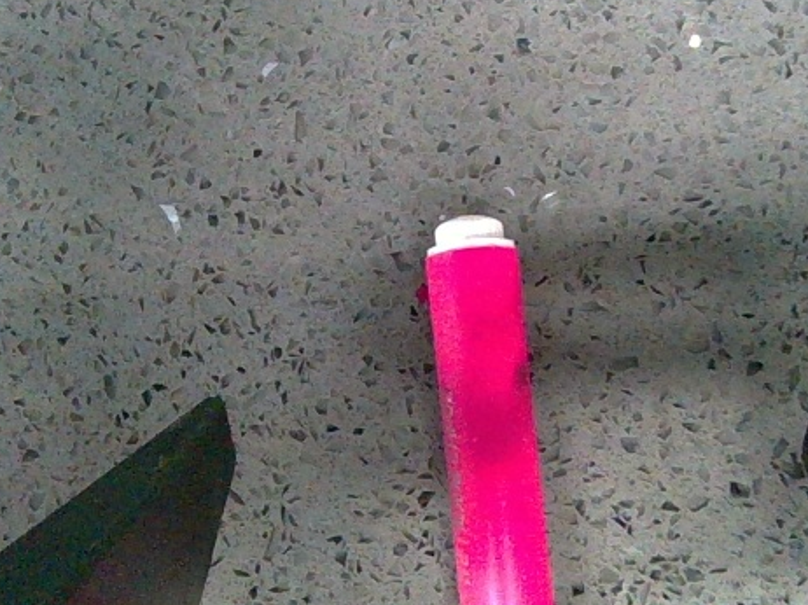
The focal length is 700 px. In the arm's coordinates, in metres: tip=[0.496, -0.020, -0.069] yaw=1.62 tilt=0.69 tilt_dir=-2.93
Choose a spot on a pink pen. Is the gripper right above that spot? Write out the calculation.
Pink pen: pixel (494, 448)
Where the gripper would land: (504, 418)
Gap right in the image ≈ -0.001 m
Gap up in the image ≈ -0.004 m
Image right, in the arm's axes = (cos(yaw), sin(yaw)) = (cos(1.62), sin(1.62)) = (-0.049, 0.999)
Image up, in the arm's axes = (-sin(yaw), cos(yaw)) = (-0.999, -0.049)
Move = gap right × image right + gap up × image up = -0.001 × (-0.049, 0.999) + (-0.004) × (-0.999, -0.049) = (0.004, -0.001) m
Goal = tip + move = (0.496, -0.020) + (0.004, -0.001) = (0.500, -0.021) m
Distance to move = √(0.004² + (-0.001)²) = 0.004 m
Lined up (within 0.02 m)? 0.004 < 0.02, so yes
